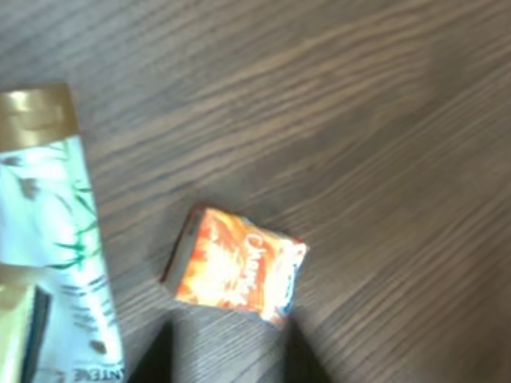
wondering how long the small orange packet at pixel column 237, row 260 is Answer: 70 millimeters.
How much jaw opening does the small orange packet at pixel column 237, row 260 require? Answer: 49 millimeters.
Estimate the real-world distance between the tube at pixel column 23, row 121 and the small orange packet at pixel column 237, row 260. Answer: 130 millimeters.
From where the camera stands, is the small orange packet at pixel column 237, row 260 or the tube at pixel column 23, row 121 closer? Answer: The tube.
